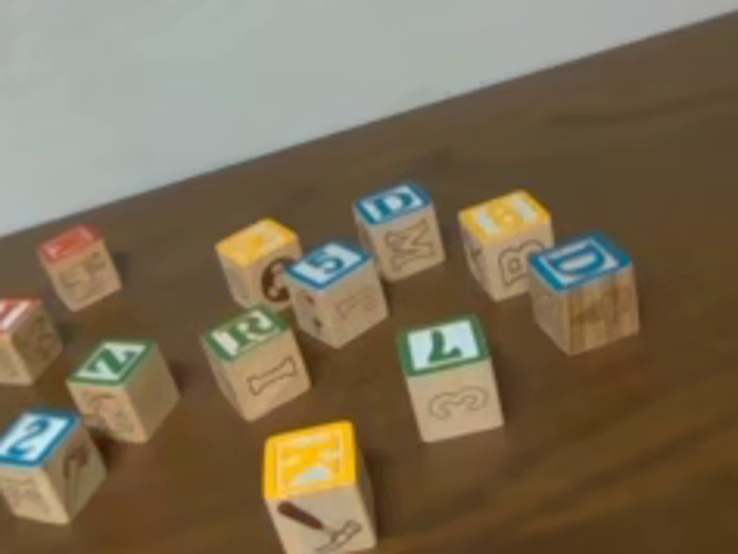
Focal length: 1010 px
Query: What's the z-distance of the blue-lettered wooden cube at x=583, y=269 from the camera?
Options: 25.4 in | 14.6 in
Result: 14.6 in
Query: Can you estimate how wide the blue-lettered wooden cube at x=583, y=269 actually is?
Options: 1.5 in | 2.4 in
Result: 1.5 in
